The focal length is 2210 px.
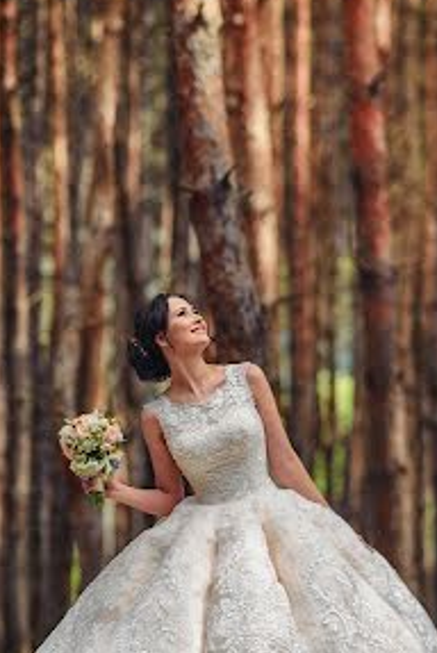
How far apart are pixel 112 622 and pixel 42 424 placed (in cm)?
1493

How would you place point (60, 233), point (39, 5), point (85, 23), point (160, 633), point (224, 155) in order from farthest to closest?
point (85, 23) → point (39, 5) → point (60, 233) → point (224, 155) → point (160, 633)

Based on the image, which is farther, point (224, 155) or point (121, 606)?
point (224, 155)

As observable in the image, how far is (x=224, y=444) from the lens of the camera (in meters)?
7.35

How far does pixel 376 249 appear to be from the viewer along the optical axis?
13144 millimetres

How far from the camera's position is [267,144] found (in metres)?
13.1

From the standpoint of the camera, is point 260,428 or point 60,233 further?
point 60,233

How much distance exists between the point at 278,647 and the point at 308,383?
10.5 meters

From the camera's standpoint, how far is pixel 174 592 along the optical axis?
23.1 feet

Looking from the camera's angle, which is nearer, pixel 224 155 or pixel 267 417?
pixel 267 417

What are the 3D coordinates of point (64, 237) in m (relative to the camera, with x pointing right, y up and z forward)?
(-1.34, 0.78, 19.33)

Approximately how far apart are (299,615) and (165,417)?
2.87ft

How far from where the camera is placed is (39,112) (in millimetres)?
28134

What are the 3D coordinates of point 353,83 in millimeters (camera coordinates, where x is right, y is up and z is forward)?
(796, 1430, 12954)

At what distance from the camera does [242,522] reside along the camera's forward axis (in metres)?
7.30

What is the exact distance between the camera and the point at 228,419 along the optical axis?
24.3 feet

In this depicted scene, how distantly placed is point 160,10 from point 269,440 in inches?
794

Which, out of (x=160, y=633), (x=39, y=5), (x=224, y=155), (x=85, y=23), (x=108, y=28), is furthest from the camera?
(x=85, y=23)

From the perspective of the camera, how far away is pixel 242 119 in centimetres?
1324

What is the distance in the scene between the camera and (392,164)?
22262 mm

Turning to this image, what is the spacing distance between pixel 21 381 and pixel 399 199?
16.2 feet

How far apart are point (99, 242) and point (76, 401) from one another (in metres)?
1.50

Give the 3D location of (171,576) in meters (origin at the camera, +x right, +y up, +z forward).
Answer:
(-0.15, -0.80, 7.10)
